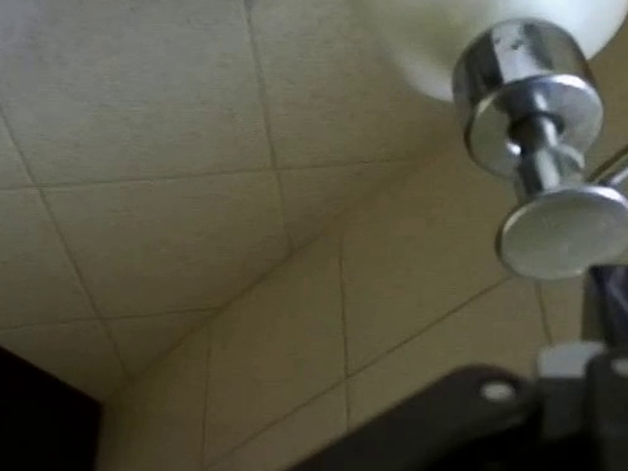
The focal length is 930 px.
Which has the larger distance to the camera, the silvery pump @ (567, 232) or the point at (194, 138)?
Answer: point at (194, 138)
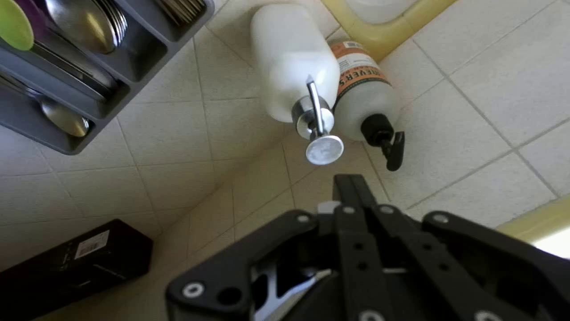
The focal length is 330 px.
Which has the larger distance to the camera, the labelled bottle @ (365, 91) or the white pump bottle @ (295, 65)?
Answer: labelled bottle
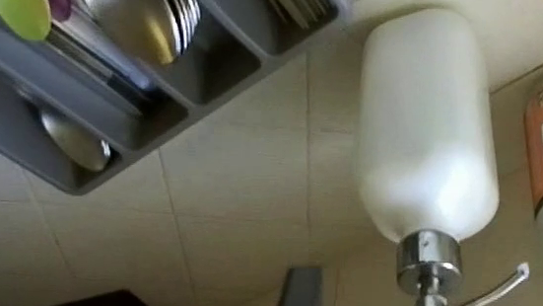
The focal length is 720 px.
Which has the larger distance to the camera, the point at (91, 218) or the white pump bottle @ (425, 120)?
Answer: point at (91, 218)
